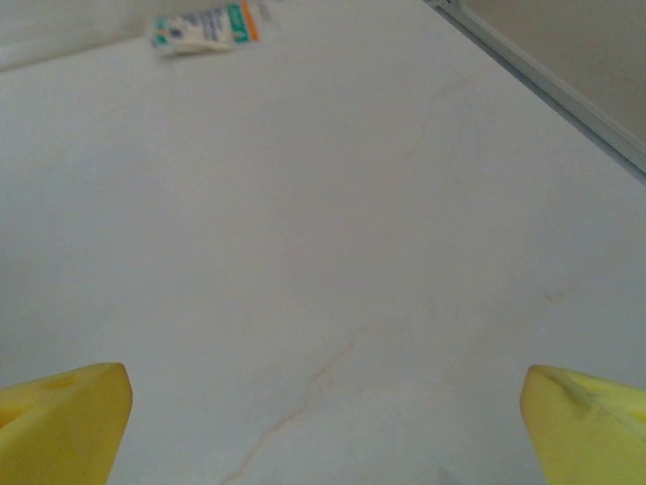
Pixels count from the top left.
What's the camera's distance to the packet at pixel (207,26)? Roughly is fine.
37 cm
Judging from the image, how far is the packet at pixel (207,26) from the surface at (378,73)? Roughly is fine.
18 cm
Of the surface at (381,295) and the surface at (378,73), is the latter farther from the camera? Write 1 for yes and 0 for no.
1
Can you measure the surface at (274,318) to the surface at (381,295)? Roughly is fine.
5 cm
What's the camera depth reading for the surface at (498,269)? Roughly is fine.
20 cm
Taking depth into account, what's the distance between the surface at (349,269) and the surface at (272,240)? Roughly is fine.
5 cm
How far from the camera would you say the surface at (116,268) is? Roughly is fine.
22 cm
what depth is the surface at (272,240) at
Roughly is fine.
22 cm
